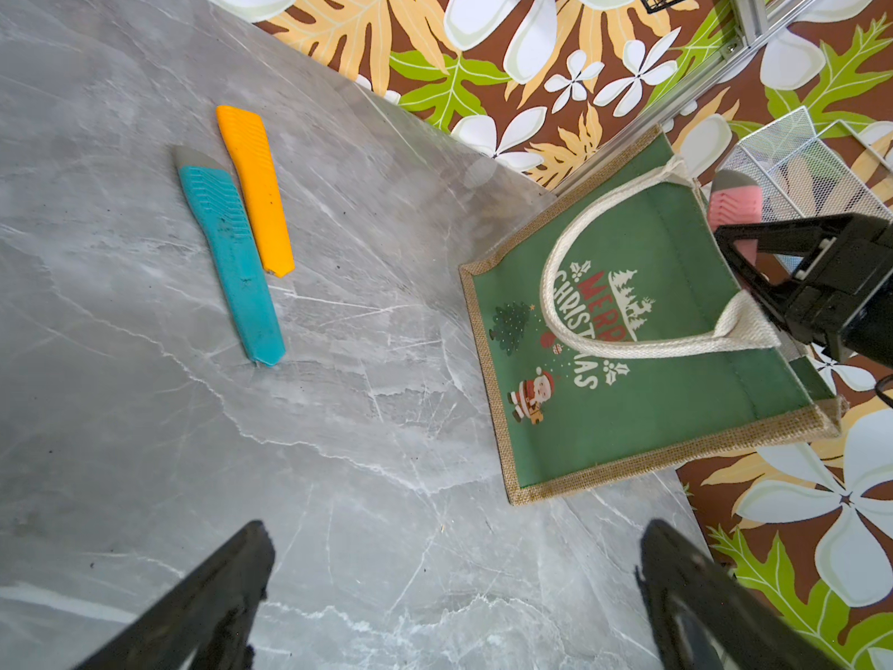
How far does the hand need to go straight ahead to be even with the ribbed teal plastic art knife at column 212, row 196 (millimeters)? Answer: ~211 mm
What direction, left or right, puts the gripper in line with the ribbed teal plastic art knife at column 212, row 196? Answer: left
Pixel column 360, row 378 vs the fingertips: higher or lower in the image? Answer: higher
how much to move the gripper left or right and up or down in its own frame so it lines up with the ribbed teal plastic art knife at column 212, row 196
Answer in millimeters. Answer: left 168 mm, then up 49 mm
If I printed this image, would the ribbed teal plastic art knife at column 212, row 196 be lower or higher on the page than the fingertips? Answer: higher
